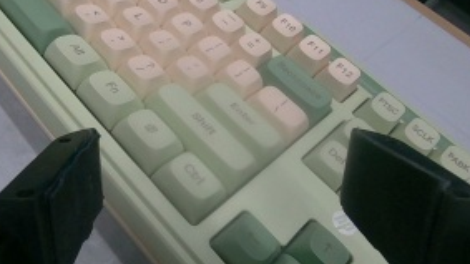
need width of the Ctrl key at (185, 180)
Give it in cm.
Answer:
Around 2.2 cm
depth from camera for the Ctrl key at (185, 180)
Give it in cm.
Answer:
Around 12.5 cm
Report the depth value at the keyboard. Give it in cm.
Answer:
Around 16.0 cm
